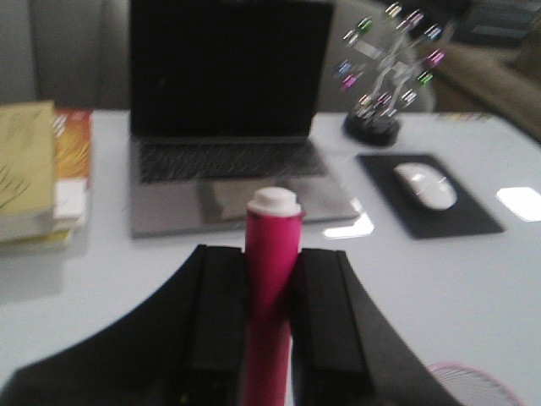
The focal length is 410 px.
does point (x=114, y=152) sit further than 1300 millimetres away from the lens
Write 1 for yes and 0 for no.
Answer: 0
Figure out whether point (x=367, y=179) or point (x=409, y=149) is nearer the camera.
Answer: Point (x=367, y=179)
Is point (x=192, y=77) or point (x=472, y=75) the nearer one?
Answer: Point (x=192, y=77)
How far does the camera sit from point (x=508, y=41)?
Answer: About 1871 millimetres
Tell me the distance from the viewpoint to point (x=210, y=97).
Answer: About 649 millimetres
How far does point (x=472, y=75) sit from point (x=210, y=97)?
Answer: About 1217 millimetres
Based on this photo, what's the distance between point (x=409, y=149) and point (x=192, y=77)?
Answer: About 420 millimetres
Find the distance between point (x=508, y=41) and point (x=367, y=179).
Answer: About 1631 millimetres
